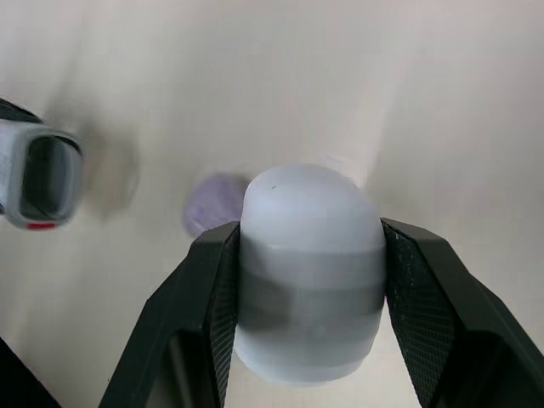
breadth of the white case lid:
3.8 centimeters
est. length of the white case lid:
5.6 centimeters
